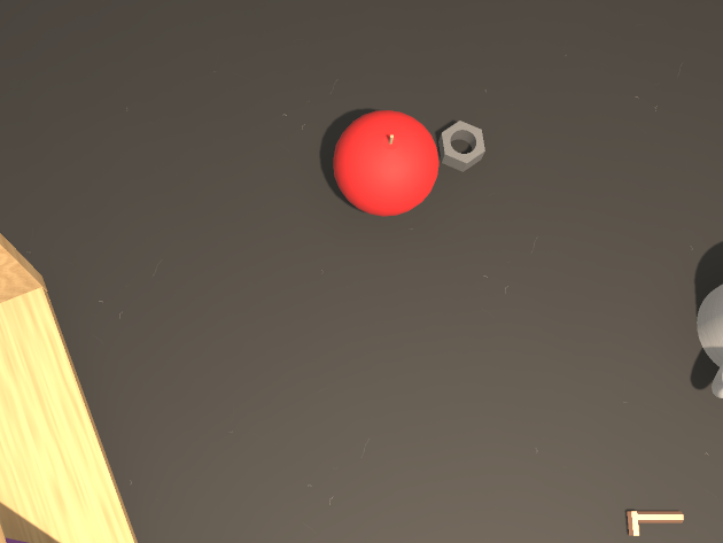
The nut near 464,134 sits 28 inches from the camera.
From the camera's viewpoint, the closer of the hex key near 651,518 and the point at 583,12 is the hex key near 651,518.
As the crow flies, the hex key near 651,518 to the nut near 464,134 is 13 inches.
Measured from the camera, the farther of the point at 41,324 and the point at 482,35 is the point at 482,35.
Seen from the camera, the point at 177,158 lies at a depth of 27 inches.
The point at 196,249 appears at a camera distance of 27 inches.
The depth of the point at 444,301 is 27 inches.
